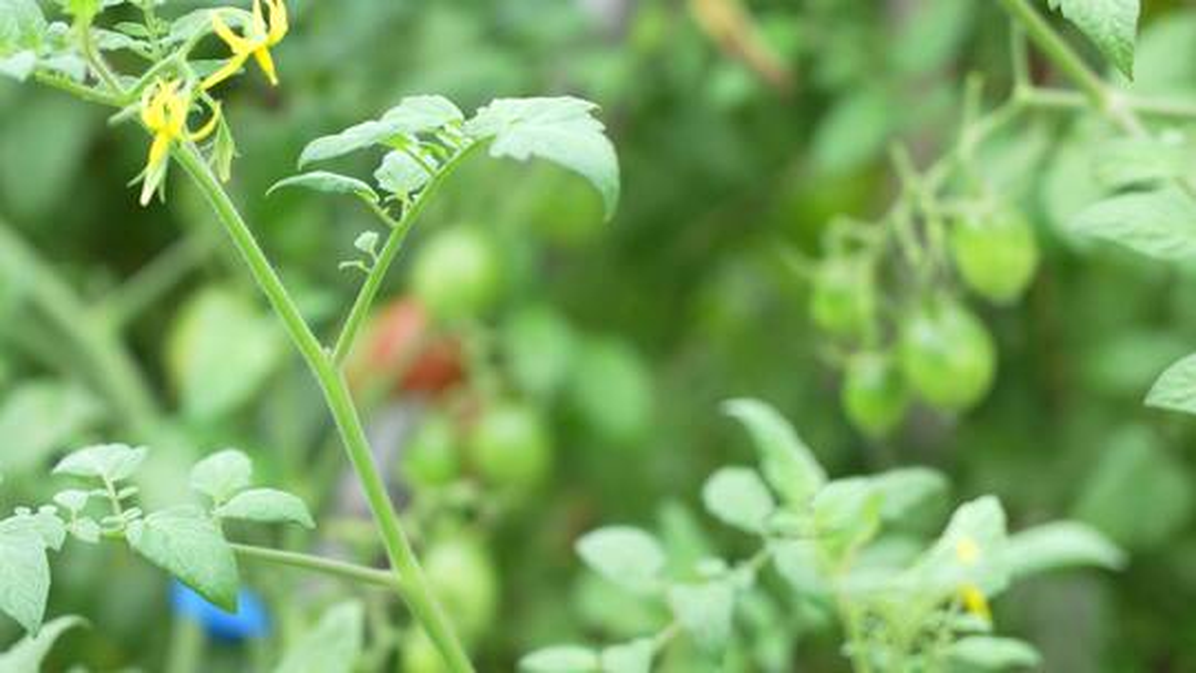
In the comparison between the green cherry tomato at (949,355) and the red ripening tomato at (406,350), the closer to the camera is the green cherry tomato.
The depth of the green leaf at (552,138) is 54.6 cm.
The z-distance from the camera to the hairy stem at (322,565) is 59.3 cm.
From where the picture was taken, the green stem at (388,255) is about 56.3 cm away.
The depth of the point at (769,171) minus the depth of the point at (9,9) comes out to 63.9 cm.
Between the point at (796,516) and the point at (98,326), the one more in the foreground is the point at (796,516).
